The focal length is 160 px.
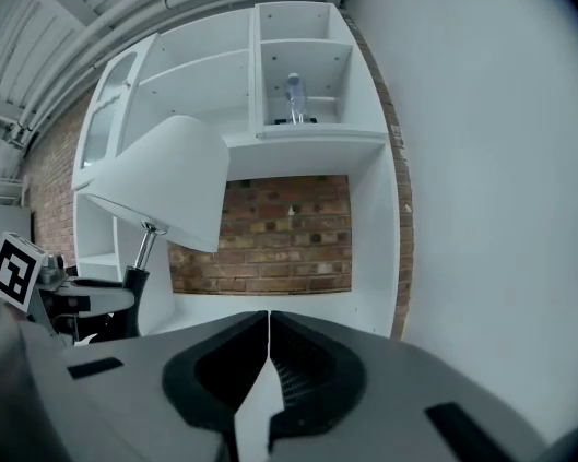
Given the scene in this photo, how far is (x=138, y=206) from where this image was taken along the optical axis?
0.118 meters

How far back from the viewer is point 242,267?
623mm

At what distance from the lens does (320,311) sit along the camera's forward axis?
550 millimetres

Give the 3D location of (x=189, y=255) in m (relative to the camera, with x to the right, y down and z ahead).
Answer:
(-0.416, 0.101, 0.616)

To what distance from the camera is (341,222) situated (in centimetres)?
62.7

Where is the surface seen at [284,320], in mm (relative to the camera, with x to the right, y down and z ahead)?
(-2, 54, 92)

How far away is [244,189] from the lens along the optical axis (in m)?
0.614

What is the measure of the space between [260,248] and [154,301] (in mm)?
430

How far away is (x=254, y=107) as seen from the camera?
0.983 ft

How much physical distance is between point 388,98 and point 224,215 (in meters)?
0.945

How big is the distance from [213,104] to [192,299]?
76.3 cm

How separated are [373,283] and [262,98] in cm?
53.3

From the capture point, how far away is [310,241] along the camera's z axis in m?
0.627

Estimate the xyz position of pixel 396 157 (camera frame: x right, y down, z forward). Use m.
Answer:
(0.472, -0.317, 0.631)

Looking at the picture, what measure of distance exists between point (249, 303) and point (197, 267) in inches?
10.86

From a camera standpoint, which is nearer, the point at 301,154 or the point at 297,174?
the point at 301,154

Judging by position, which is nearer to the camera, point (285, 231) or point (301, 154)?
point (301, 154)

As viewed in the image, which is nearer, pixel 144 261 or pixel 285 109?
pixel 144 261

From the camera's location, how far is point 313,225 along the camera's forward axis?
0.625 meters

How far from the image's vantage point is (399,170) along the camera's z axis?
0.633m

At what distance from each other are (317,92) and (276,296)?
0.760m

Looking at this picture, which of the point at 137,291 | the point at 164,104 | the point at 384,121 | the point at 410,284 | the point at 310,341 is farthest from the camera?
the point at 410,284

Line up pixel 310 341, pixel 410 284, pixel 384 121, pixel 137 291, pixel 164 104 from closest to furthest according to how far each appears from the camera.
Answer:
pixel 310 341 → pixel 137 291 → pixel 384 121 → pixel 164 104 → pixel 410 284
